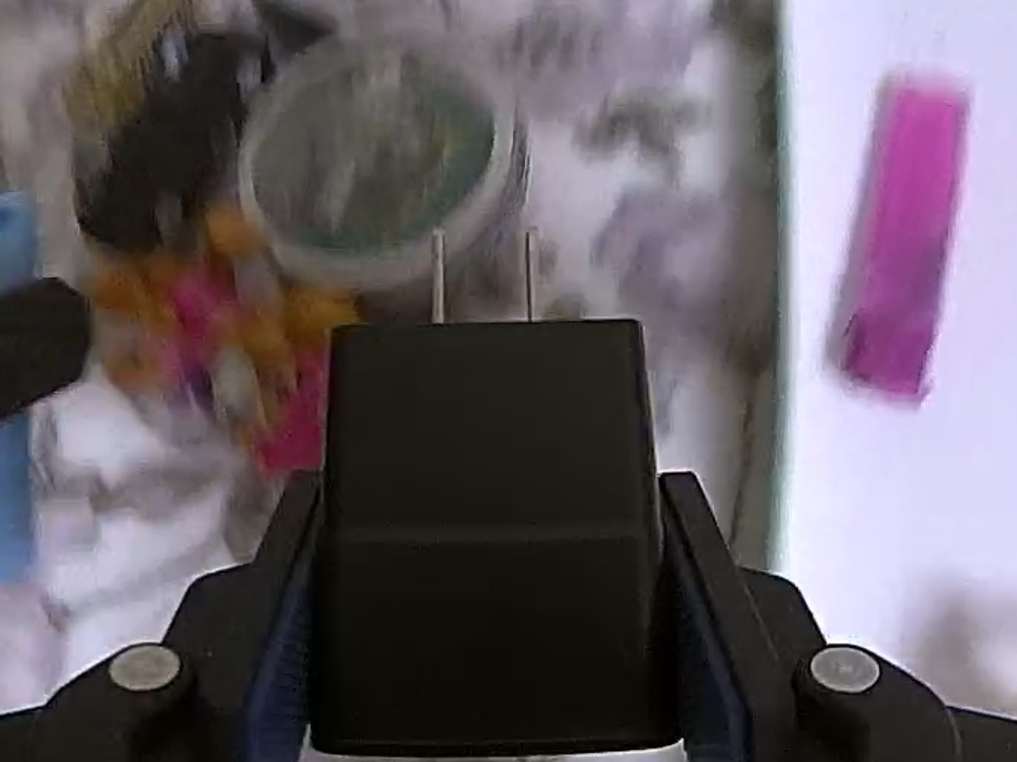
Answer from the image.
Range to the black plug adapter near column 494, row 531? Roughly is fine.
Roughly 0.10 meters from the viewpoint.
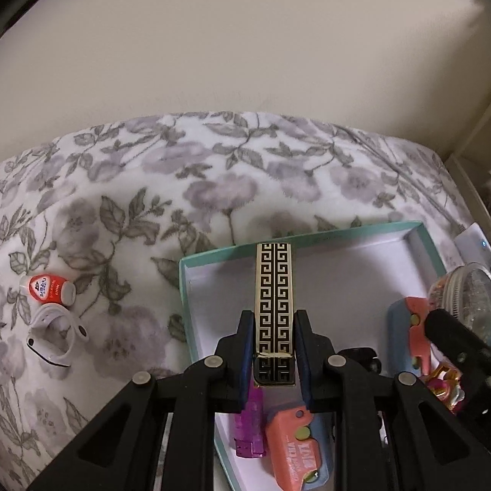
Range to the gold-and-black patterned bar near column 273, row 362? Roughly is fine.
Roughly 0.10 meters from the viewpoint.
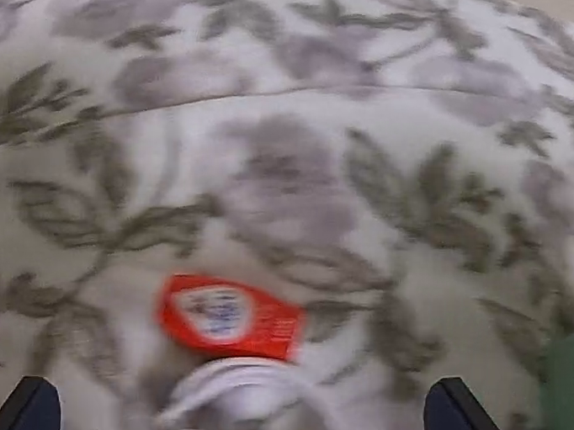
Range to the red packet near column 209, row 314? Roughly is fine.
Roughly 0.18 meters from the viewpoint.
